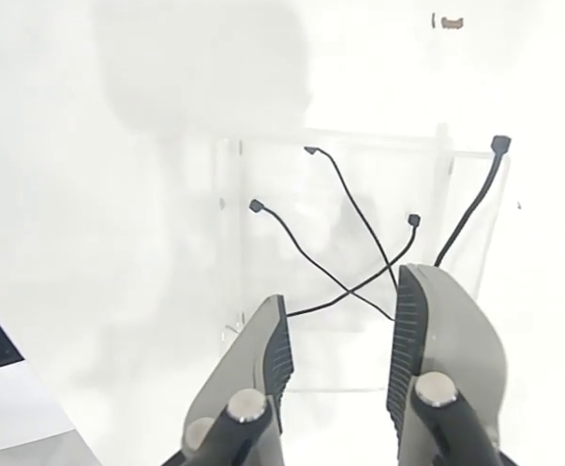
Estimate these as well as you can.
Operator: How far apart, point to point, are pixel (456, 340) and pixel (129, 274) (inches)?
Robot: 6 in
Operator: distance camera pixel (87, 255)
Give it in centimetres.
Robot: 19 cm
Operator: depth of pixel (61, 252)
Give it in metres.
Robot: 0.19 m
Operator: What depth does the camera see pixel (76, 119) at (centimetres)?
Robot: 17 cm
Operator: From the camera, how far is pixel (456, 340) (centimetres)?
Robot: 9 cm
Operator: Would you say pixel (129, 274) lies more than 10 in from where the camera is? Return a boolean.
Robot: false
